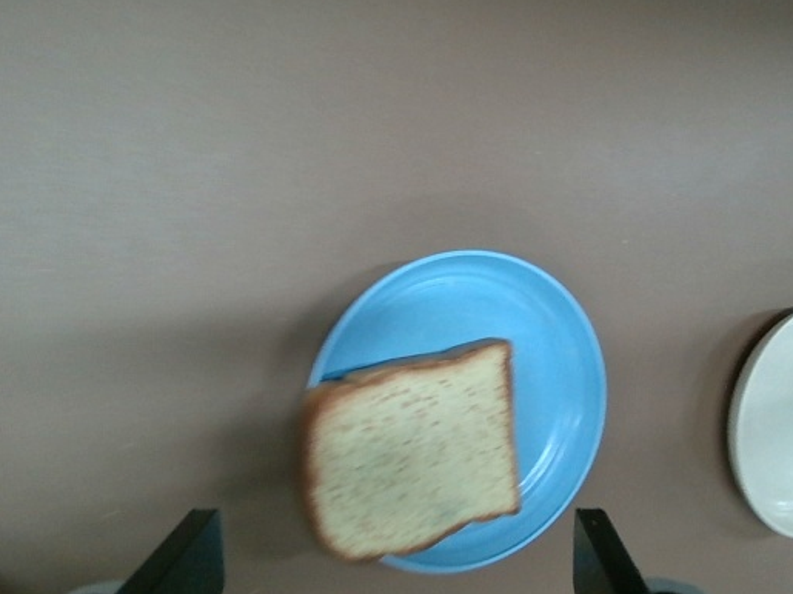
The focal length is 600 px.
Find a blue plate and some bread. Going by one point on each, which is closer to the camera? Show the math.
Blue plate: pixel (444, 300), depth: about 37.3 cm
Bread: pixel (407, 436), depth: about 33.4 cm
Depths: 33.4 < 37.3
Closer to the camera: bread
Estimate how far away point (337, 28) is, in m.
0.34
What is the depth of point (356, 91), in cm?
35.1
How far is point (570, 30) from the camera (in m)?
0.40
